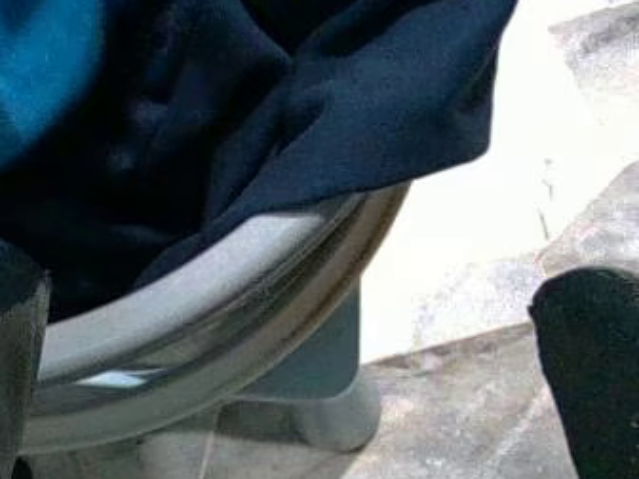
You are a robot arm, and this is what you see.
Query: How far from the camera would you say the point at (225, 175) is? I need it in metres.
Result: 0.23 metres from the camera.
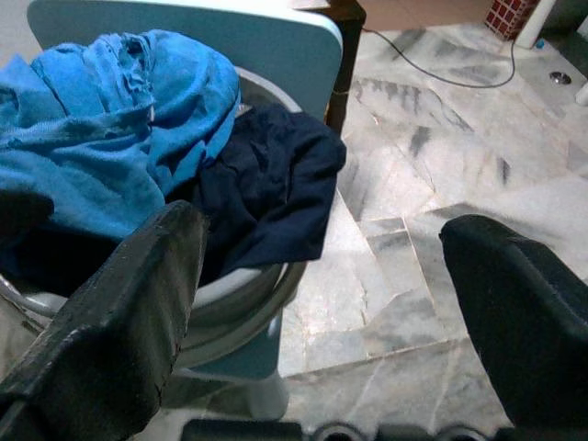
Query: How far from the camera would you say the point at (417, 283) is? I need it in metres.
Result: 0.95 metres from the camera.
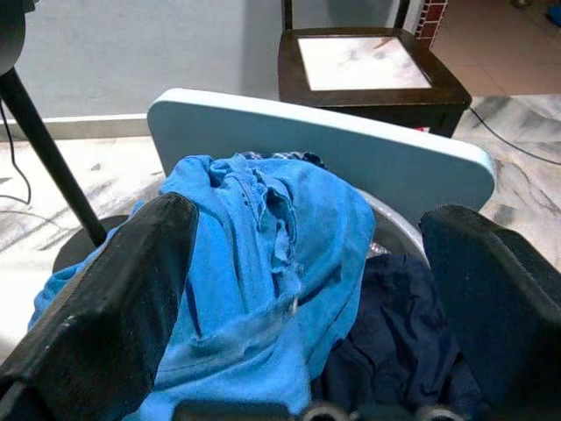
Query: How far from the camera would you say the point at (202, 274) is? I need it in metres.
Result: 0.21 metres from the camera.
